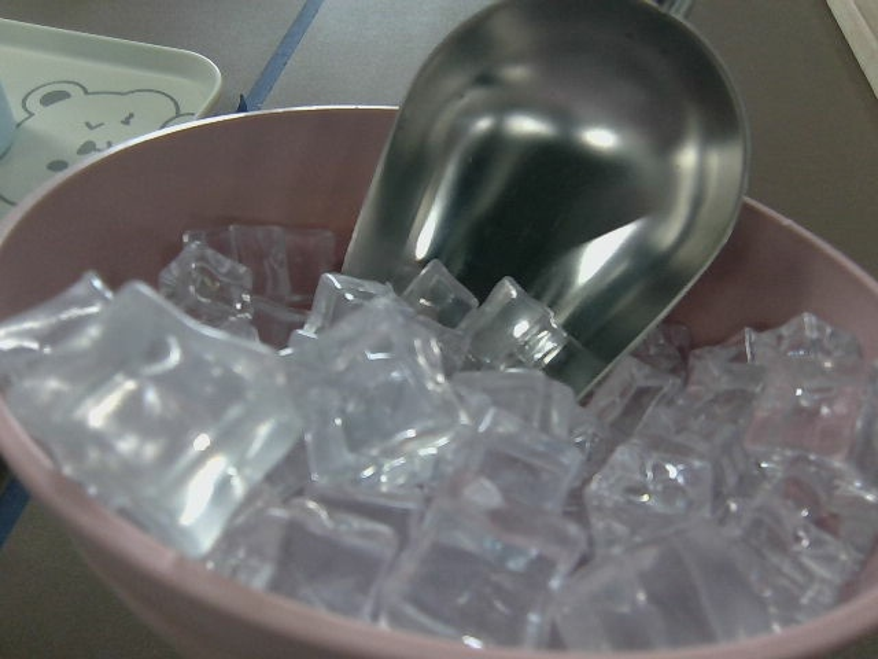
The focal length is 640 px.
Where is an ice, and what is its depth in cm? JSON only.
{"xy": [159, 411], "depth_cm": 12.3}
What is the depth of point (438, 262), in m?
0.184
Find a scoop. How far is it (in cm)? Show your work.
Pixel: (565, 157)
Endpoints: (409, 92), (718, 251)
Size in pixels = √((718 − 409)² + (251 − 92)²) = 348 px
Physical size ≈ 9.7 cm
Depth = focal length × physical size / size in pixels = 640 × 9.7 / 348 = 17.8 cm
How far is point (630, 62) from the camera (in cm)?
17.4
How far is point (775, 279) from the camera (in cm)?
19.1
